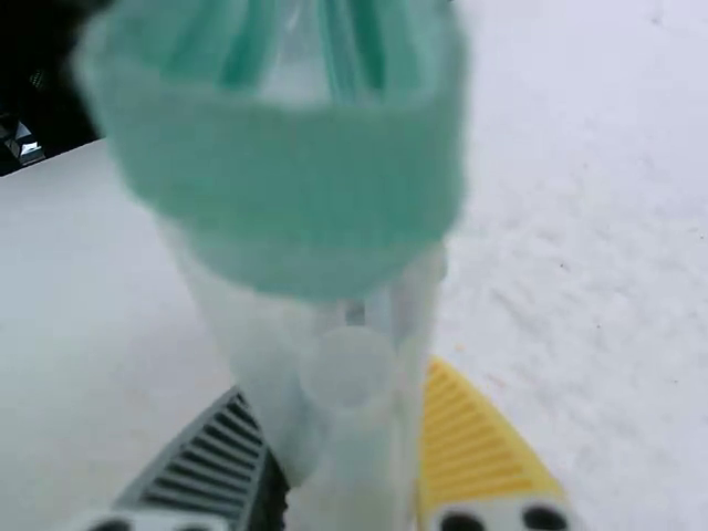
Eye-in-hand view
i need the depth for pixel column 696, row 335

0.25 m.

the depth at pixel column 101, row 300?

0.31 m.

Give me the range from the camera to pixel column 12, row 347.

0.30 m.

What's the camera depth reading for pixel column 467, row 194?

0.33 m.

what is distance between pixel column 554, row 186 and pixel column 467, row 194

0.06 m.

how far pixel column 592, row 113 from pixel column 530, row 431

0.26 m.

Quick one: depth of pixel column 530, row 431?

0.23 m.

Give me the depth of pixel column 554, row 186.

0.33 m.

